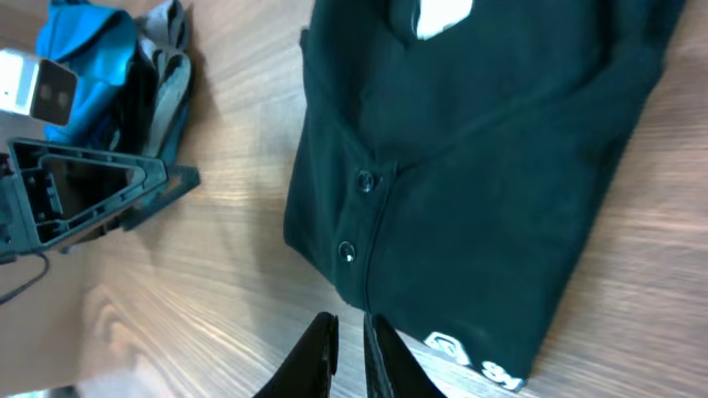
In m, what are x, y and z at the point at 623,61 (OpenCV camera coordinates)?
(0.109, -0.054, 0.141)

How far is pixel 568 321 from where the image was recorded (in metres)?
0.171

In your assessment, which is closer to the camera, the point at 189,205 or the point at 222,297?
the point at 222,297

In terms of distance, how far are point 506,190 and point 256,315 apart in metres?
0.259

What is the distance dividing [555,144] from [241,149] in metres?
0.296

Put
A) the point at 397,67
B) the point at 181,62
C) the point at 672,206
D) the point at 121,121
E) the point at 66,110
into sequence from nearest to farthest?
the point at 672,206
the point at 397,67
the point at 66,110
the point at 121,121
the point at 181,62

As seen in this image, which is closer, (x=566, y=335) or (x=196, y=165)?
(x=566, y=335)

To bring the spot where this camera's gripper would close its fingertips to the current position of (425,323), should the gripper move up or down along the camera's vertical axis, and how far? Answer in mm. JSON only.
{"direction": "down", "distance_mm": 30}

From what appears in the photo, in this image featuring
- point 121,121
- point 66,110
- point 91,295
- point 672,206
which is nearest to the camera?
point 672,206

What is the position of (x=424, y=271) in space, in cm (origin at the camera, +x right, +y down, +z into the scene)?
(3.8, 3.8, 18.4)

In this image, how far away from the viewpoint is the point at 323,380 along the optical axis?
0.238ft

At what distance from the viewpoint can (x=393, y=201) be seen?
0.194m

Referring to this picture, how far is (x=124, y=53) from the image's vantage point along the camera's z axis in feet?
1.345

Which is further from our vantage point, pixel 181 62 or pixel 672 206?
pixel 181 62

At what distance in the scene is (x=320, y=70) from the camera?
0.221m

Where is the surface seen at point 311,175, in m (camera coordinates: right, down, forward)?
(-0.028, -0.016, 0.259)

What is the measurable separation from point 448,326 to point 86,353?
0.803 metres

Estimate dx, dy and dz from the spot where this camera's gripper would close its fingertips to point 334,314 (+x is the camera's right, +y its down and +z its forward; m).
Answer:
(-0.012, 0.053, 0.176)

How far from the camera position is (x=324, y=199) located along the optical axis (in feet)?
0.761

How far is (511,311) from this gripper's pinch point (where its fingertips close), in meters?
0.104

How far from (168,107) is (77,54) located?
0.356 feet

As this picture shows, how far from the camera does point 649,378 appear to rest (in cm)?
15.0

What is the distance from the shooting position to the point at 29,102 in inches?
9.15

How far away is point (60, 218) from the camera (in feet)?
0.695

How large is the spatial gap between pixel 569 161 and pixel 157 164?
0.229m

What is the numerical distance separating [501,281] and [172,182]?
0.263m

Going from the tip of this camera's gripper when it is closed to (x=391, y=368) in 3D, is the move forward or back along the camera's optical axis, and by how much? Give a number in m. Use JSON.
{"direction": "back", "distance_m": 0.032}
